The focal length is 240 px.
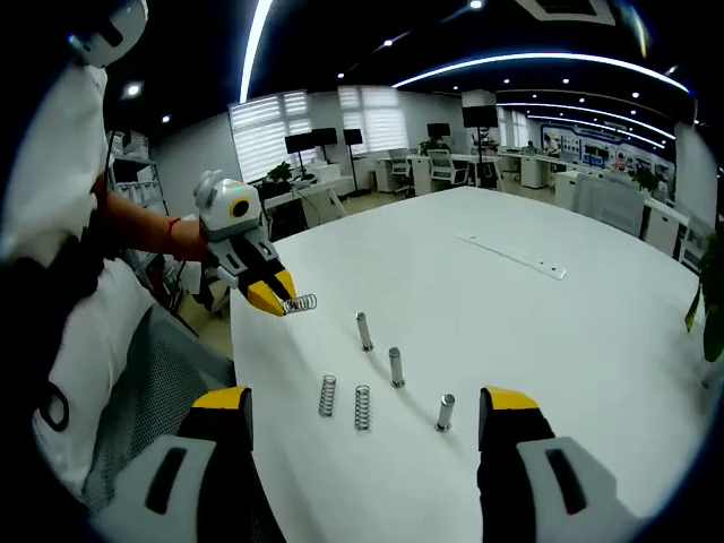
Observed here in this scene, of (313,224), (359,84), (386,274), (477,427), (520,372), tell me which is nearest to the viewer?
(477,427)

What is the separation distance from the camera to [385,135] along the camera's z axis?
15.372 ft

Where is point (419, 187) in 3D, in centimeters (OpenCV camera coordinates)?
(90.6, -161.4, 385.4)

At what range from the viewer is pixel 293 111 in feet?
12.010

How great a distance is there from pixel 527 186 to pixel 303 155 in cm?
495.5

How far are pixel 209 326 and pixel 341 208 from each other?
1.766 m

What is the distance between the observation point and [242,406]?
82mm

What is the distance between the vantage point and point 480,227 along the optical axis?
0.626m

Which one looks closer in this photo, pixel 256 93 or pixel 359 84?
pixel 256 93

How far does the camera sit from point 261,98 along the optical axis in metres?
3.258

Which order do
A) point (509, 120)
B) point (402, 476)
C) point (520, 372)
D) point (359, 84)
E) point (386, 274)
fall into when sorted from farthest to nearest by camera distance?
1. point (509, 120)
2. point (359, 84)
3. point (386, 274)
4. point (520, 372)
5. point (402, 476)

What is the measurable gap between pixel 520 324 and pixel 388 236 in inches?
17.56

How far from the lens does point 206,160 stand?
10.629 ft

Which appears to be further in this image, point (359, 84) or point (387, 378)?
point (359, 84)

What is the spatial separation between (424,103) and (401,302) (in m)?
6.397

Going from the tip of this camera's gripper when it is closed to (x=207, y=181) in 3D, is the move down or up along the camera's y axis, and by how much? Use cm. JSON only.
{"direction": "up", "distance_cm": 17.8}

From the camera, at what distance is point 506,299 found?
353 millimetres

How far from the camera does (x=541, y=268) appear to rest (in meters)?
0.402

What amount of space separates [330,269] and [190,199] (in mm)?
4514

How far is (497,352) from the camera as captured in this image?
269 millimetres

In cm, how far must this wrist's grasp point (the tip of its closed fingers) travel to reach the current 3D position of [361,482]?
13.6

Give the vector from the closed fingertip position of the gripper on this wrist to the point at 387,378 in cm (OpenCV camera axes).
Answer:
(2.1, 5.9, 14.8)

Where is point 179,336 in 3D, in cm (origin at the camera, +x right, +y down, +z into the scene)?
(-27.3, 8.2, 26.0)

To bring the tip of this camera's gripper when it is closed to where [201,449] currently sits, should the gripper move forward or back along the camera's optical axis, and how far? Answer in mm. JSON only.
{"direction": "back", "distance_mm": 75}

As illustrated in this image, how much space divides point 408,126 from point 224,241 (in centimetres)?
597.1

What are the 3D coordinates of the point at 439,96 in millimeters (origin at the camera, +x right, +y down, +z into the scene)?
(1938, -4906, 4761)
